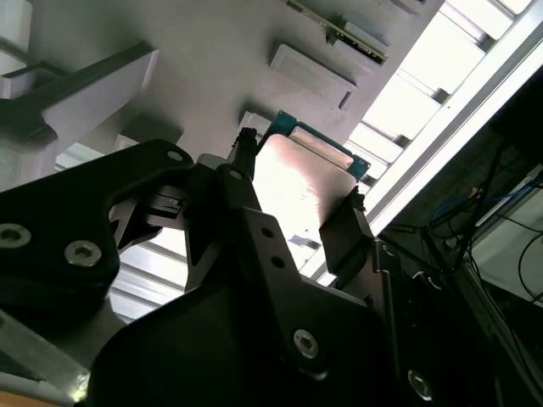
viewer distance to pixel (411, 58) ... 8.7 in
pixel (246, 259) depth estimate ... 3.1 in
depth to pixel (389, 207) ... 11.3 in
